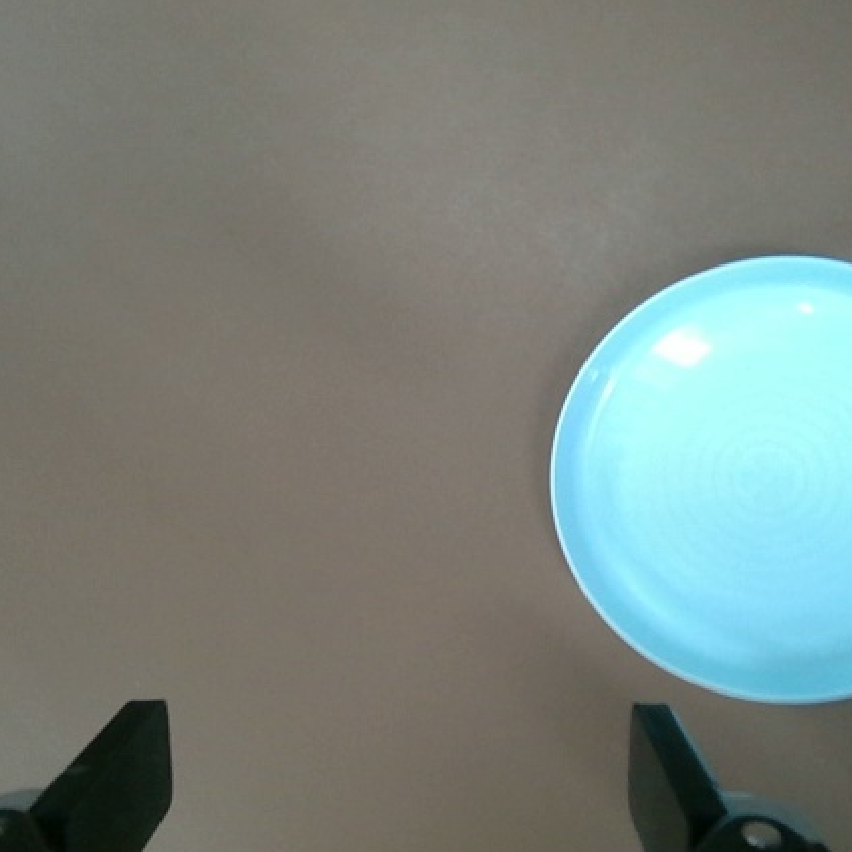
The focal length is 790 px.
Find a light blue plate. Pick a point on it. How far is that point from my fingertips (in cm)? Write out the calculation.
Where the fingertips would meet: pixel (399, 746), depth: about 16.4 cm
Light blue plate: pixel (794, 473), depth: about 33.5 cm
Forward = object depth - fingertip depth = 33.5 - 16.4 = 17.1 cm
Right of the fingertips: about 15.9 cm
Down from the fingertips: about -5.3 cm
Total distance = sqrt(forward^2 + right^2 + down^2) = sqrt(17.1^2 + 15.9^2 + (-5.3)^2) = 23.9 cm
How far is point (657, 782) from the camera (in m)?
0.130
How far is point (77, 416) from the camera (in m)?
0.456
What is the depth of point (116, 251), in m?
0.441
